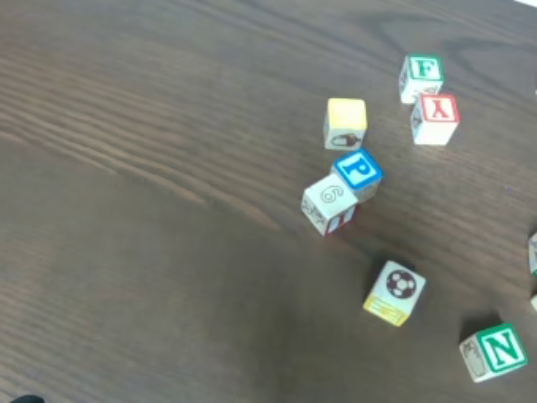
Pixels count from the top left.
grip width for the pale block near column 330, row 202 - 3.7 centimetres
